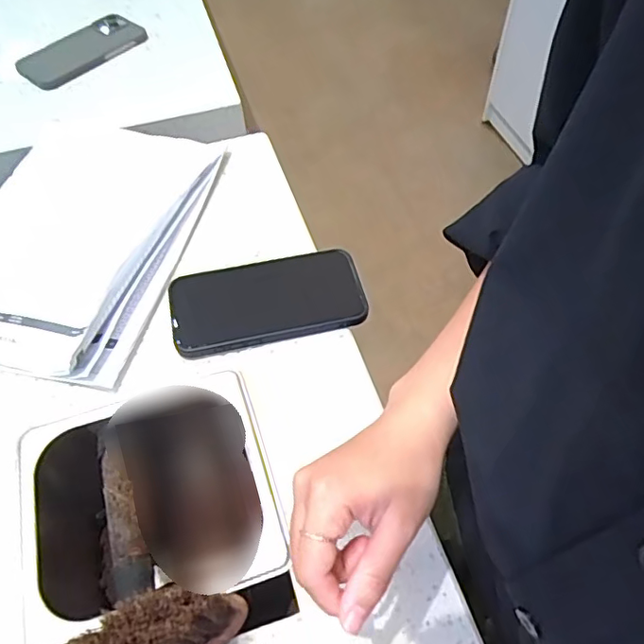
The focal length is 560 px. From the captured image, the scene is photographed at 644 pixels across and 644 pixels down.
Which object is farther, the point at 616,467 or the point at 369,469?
the point at 369,469

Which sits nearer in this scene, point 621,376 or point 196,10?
point 621,376

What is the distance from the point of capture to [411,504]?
27.9 centimetres

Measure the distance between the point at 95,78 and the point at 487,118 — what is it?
1231mm

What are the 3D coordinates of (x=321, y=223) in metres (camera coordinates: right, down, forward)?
(-0.003, -0.249, 1.420)

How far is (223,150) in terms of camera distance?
0.589 metres

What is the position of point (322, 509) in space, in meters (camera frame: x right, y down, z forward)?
(0.000, 0.089, 0.267)

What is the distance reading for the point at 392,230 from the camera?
4.820ft

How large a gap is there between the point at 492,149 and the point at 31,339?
141.5 cm

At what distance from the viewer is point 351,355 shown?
46.3cm

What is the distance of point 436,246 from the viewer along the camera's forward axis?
146.9 centimetres

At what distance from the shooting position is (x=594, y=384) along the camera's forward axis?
7.93 inches

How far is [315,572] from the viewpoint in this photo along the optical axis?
0.264m

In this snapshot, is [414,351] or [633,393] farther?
[414,351]

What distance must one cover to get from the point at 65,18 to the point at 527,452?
2.987ft

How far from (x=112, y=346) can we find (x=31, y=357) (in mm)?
64

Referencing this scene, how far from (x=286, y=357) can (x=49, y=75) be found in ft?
1.616

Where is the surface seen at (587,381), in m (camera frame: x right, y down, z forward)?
(0.096, 0.022, 0.206)

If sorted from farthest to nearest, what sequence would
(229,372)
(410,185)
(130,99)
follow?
(410,185) > (130,99) > (229,372)

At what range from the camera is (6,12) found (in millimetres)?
804

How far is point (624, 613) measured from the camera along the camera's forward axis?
17.7 cm

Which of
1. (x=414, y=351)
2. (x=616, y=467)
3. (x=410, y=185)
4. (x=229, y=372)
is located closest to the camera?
(x=616, y=467)

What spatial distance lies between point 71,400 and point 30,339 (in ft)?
0.229
